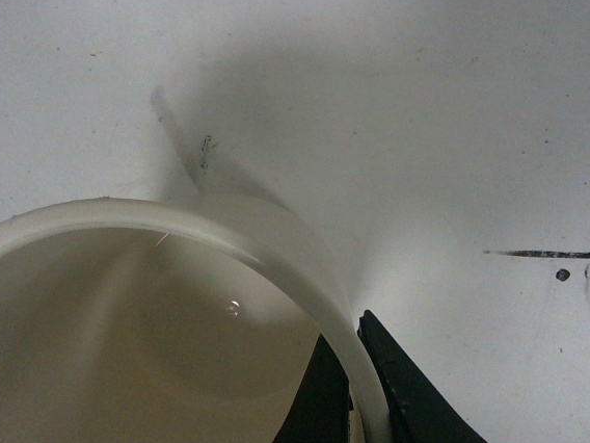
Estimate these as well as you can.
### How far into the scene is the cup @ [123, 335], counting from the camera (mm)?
142

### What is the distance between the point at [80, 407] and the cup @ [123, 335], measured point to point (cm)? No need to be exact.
3

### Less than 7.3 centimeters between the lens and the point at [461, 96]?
No.

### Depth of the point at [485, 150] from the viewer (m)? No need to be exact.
0.15

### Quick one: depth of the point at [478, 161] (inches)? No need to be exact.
6

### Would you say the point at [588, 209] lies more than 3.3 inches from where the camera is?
Yes.

